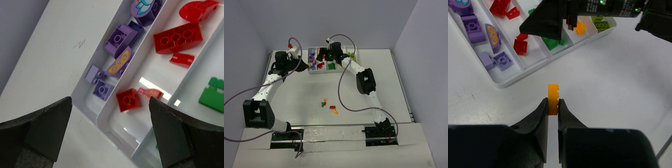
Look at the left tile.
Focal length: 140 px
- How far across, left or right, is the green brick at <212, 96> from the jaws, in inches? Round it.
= right 5
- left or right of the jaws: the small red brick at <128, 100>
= right
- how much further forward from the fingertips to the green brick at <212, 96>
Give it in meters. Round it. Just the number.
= 0.01
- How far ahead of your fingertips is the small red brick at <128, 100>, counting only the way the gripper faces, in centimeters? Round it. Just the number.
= 4
